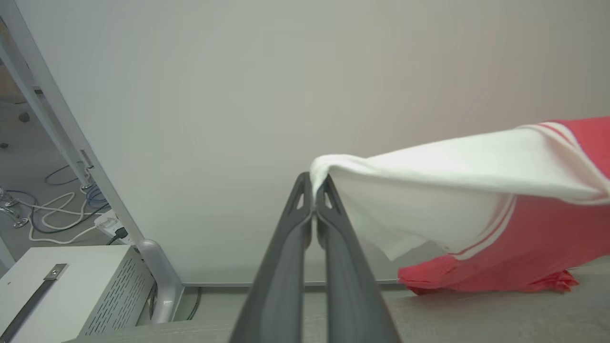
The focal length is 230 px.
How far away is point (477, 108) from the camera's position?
293mm

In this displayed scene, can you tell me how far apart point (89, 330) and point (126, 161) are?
34.6 centimetres

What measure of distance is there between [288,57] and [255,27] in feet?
0.15

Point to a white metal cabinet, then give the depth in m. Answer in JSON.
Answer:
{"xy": [72, 286], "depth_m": 0.445}

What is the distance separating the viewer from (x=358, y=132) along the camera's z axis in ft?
1.03

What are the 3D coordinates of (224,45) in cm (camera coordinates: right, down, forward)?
(-8.7, -12.9, 25.2)

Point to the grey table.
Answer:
(477, 315)

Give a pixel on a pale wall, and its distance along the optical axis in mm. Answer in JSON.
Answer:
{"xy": [238, 95], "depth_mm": 284}

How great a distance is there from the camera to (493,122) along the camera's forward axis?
0.994ft

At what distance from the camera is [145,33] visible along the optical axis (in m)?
0.24

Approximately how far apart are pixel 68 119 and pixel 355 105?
38.5 cm

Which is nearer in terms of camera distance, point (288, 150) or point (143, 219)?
point (288, 150)

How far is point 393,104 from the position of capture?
29.0 cm

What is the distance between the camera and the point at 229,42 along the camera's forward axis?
251 mm

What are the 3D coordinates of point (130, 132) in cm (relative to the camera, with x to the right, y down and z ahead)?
(-23.8, -4.3, 31.2)

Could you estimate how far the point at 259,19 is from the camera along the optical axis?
23.8 centimetres

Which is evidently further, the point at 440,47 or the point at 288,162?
the point at 288,162

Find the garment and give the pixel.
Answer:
(477, 200)

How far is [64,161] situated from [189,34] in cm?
145.2

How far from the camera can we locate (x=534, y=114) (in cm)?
29.7
